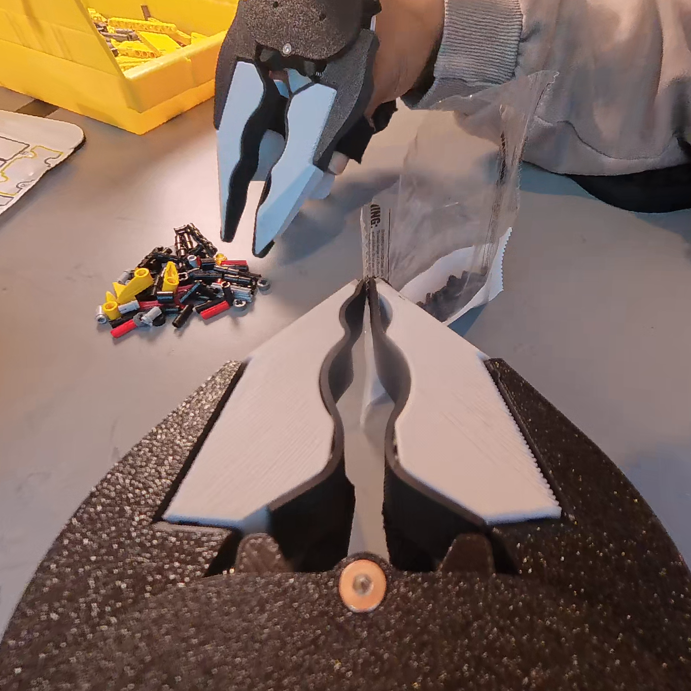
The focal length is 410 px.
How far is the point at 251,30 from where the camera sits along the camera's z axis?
0.224 meters

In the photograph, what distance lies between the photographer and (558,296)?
256 millimetres

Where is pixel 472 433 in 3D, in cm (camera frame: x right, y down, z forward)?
(2.5, 1.6, 7.7)

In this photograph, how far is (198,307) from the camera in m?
0.241

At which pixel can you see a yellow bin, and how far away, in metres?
[62, 14], 0.288 metres

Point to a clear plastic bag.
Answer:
[452, 219]

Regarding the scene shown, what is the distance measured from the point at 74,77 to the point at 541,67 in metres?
0.362

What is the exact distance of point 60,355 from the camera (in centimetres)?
22.7

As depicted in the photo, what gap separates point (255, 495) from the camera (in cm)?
7.0

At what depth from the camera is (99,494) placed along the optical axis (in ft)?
0.253

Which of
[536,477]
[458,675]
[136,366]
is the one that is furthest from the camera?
[136,366]

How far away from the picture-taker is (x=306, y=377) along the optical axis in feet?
0.305

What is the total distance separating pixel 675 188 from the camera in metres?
0.302

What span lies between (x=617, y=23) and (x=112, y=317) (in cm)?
39.5

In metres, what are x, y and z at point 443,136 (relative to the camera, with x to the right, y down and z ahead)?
(0.032, -0.068, 0.126)

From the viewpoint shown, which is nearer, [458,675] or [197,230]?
[458,675]

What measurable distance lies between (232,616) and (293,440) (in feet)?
0.100

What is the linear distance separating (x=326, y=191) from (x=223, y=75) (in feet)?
0.288

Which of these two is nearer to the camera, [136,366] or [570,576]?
[570,576]
